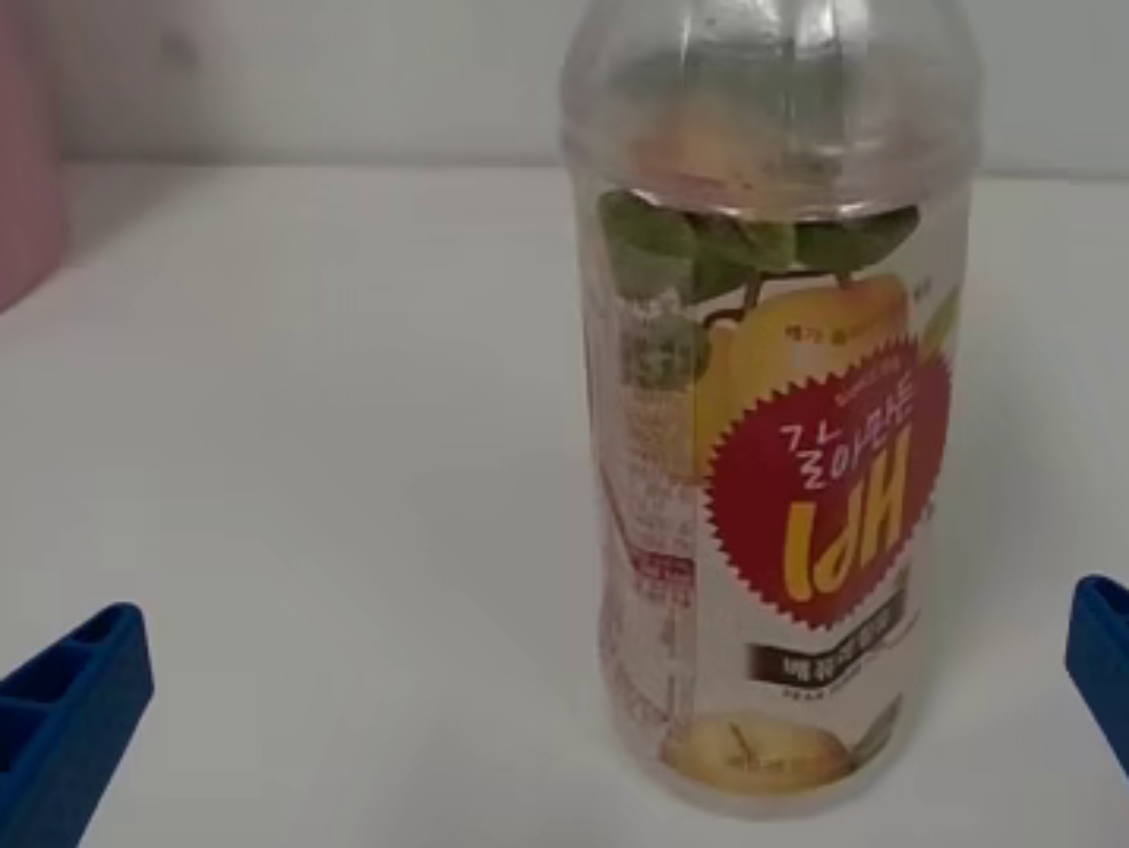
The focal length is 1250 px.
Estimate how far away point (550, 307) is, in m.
0.41
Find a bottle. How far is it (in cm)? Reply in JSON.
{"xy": [771, 146], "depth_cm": 17.4}
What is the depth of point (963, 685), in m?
0.28
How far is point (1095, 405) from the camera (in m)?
0.36
